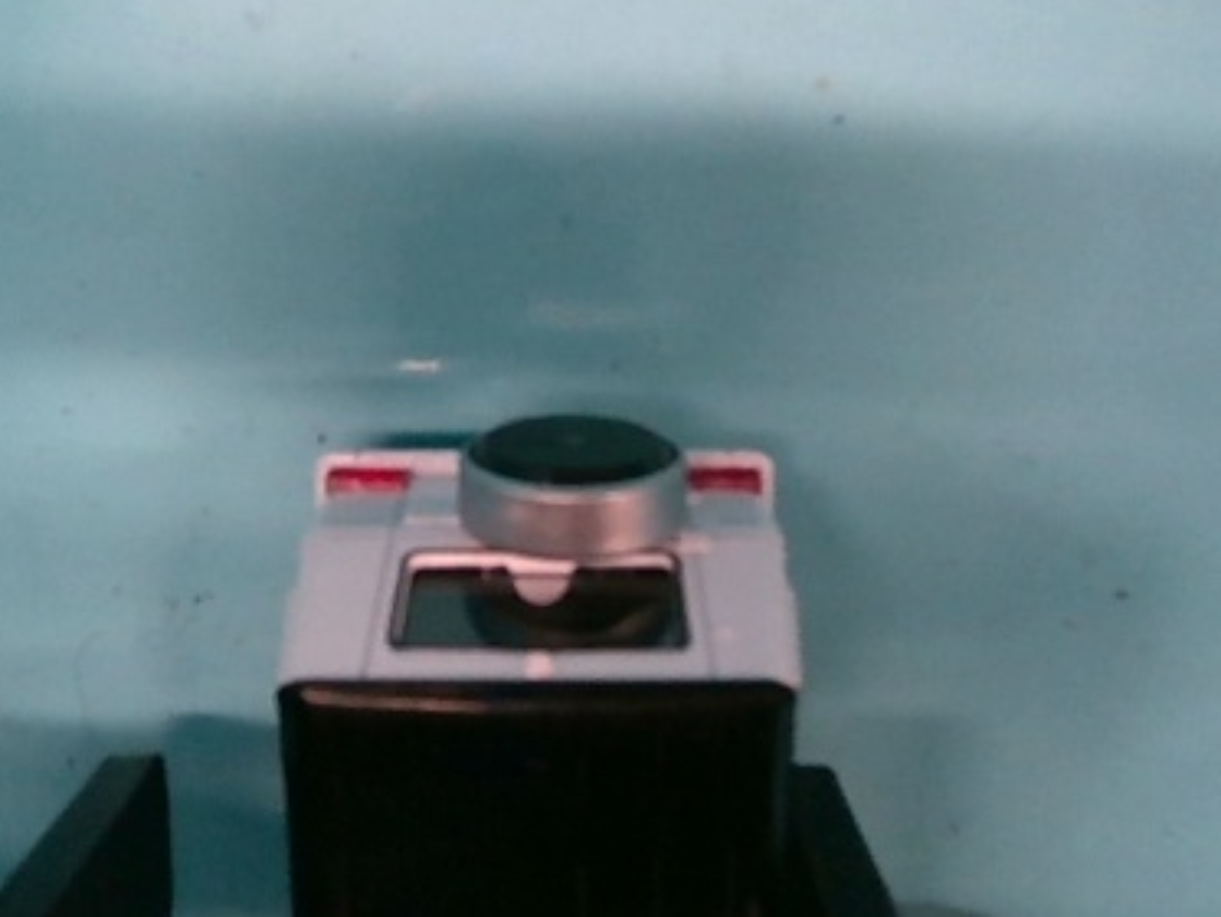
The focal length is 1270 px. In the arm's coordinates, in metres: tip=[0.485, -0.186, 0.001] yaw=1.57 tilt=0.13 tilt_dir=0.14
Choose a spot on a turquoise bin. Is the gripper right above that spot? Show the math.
Turquoise bin: at (878, 57)
Spot straight below the gripper: (478, 816)
Gap right in the picture ≈ 0.048 m
Gap up in the picture ≈ 0.095 m
Picture right, in the arm's axes = (cos(yaw), sin(yaw)) = (cos(1.57), sin(1.57)) = (0.001, 1.000)
Picture up, in the arm's axes = (-sin(yaw), cos(yaw)) = (-1.000, 0.001)
Move = gap right × picture right + gap up × picture up = 0.048 × (0.001, 1.000) + 0.095 × (-1.000, 0.001) = (-0.095, 0.048) m
Target = tip + move = (0.485, -0.186) + (-0.095, 0.048) = (0.390, -0.138) m
Length of the move = √((-0.095)² + 0.048²) = 0.106 m
Lined up (within 0.02 m)? 0.106 ≥ 0.02, so no
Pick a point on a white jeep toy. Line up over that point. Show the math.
White jeep toy: at (535, 650)
Spot straight below the gripper: (478, 816)
Gap right in the picture ≈ 0.008 m
Gap up in the picture ≈ 0.046 m
Picture right, in the arm's axes = (cos(yaw), sin(yaw)) = (cos(1.57), sin(1.57)) = (0.001, 1.000)
Picture up, in the arm's axes = (-sin(yaw), cos(yaw)) = (-1.000, 0.001)
Move = gap right × picture right + gap up × picture up = 0.008 × (0.001, 1.000) + 0.046 × (-1.000, 0.001) = (-0.046, 0.008) m
Target = tip + move = (0.485, -0.186) + (-0.046, 0.008) = (0.439, -0.178) m
Length of the move = √((-0.046)² + 0.008²) = 0.047 m
Lined up before moving (within 0.02 m)? 0.047 ≥ 0.02, so no
